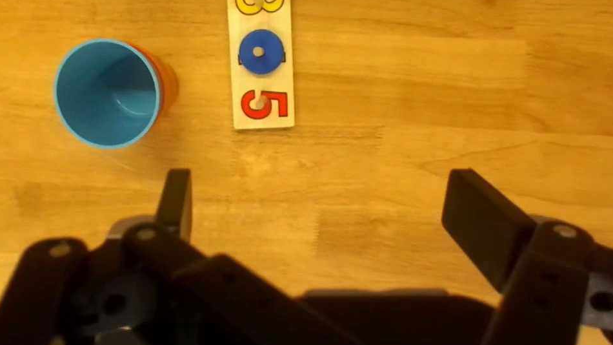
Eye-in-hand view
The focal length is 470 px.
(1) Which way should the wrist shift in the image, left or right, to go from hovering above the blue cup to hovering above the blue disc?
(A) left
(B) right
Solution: (B)
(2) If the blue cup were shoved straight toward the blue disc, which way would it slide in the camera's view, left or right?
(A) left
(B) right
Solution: (B)
